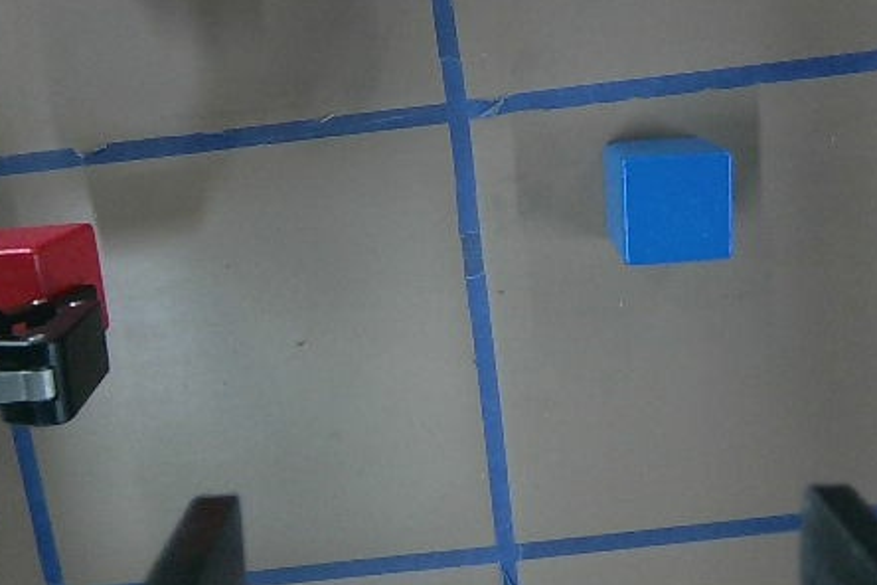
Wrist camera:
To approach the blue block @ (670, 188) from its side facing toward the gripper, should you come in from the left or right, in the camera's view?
left
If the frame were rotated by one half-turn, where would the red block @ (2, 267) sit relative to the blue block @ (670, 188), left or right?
right
